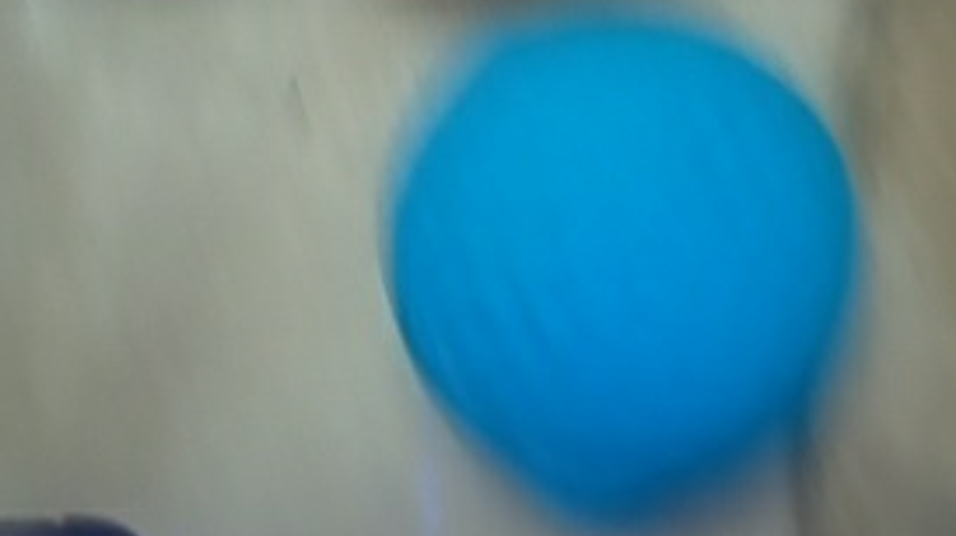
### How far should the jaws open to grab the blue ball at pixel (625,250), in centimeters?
4

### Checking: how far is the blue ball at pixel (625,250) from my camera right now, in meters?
0.08

